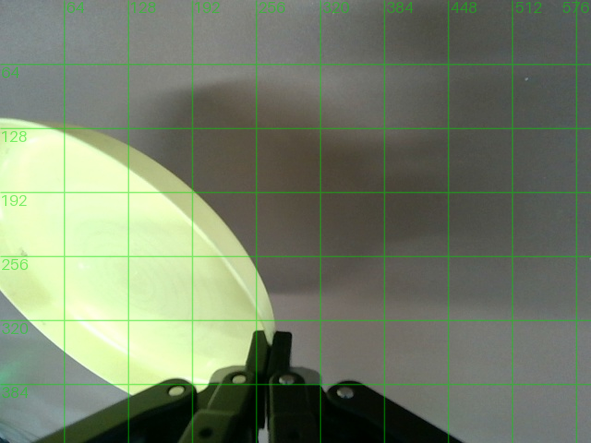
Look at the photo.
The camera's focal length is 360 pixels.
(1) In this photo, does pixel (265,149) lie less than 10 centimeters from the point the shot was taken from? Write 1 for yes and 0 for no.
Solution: 0
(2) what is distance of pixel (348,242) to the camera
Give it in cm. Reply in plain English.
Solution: The distance between the lens and pixel (348,242) is 28.1 centimeters.
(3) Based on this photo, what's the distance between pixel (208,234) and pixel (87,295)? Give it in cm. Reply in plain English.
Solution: The actual distance between pixel (208,234) and pixel (87,295) is close to 12.3 centimeters.
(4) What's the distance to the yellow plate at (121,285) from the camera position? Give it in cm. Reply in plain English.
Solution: The distance between the lens and the yellow plate at (121,285) is 18.9 centimeters.
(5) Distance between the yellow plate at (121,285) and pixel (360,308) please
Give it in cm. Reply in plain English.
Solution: The vector from the yellow plate at (121,285) to pixel (360,308) has a length of 20.0 centimeters.
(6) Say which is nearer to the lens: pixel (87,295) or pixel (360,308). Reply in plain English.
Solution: Comparing how far pixel (87,295) and pixel (360,308) are from the camera, the nearer is pixel (87,295).
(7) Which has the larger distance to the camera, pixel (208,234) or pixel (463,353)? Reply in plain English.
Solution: Of pixel (208,234) and pixel (463,353), the more remote from the camera is pixel (463,353).
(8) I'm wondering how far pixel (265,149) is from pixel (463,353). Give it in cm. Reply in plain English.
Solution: The real-world distance between pixel (463,353) and pixel (265,149) is approximately 24.3 centimeters.
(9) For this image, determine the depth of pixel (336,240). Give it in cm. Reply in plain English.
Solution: The range from the camera to pixel (336,240) is 28.3 centimeters.
